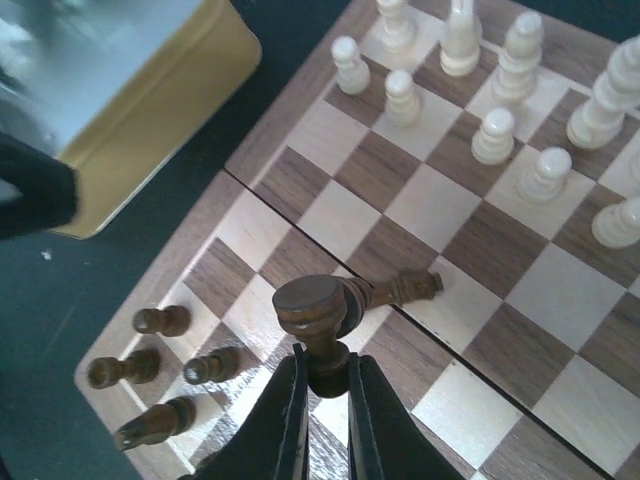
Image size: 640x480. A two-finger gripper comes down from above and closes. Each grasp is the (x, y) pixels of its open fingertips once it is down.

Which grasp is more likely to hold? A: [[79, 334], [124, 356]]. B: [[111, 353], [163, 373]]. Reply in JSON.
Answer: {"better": "B", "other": "finger_hits_object"}

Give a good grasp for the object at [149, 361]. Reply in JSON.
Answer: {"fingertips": [[134, 330], [137, 406]]}

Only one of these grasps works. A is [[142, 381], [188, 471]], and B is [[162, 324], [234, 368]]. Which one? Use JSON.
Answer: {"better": "A", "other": "misses"}

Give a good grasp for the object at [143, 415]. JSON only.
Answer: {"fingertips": [[160, 379], [179, 462]]}

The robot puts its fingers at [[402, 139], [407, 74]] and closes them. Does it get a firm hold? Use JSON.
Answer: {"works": true}

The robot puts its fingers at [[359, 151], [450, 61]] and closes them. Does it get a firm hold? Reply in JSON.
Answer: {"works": false, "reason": "blocked"}

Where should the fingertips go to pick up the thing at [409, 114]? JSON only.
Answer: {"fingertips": [[362, 117], [445, 96]]}

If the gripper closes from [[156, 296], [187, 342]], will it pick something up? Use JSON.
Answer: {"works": true}

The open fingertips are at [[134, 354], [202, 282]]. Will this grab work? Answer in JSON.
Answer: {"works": false, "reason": "blocked"}

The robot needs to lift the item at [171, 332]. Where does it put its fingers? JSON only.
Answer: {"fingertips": [[153, 343], [188, 302]]}

